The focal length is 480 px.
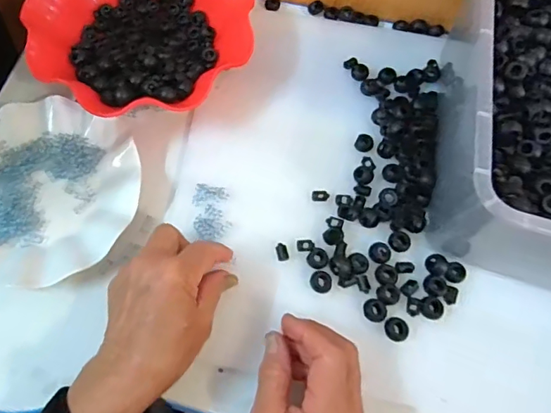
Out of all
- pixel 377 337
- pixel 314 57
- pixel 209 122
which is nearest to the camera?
pixel 377 337

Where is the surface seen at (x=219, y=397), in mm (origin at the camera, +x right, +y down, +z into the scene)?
(-48, 148, 404)

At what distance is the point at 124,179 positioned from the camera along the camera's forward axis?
0.426 metres

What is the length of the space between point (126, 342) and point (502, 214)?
248 mm

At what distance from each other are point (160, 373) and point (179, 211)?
0.492 ft

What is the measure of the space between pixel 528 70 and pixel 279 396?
32.0 centimetres

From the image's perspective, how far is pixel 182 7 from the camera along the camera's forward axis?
0.516 m

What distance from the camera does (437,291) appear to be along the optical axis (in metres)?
0.446

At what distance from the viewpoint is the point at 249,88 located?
50.4 centimetres

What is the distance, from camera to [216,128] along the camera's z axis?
0.477 metres

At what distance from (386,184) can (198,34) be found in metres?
0.246

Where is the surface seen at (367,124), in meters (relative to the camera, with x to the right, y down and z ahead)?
(0.087, -0.083, 0.494)

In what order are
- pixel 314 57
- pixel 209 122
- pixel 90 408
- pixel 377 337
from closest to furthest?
pixel 90 408
pixel 377 337
pixel 209 122
pixel 314 57

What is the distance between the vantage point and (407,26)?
56.6cm

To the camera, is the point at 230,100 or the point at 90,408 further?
the point at 230,100

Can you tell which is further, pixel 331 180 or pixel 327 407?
pixel 331 180

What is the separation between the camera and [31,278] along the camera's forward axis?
378 millimetres

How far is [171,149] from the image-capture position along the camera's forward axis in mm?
467

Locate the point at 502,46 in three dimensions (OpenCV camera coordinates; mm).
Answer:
(183, -135, 427)

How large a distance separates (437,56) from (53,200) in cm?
42.5

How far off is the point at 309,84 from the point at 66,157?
0.854 feet

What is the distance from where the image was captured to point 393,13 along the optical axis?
56.5 centimetres

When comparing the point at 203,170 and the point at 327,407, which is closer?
the point at 327,407
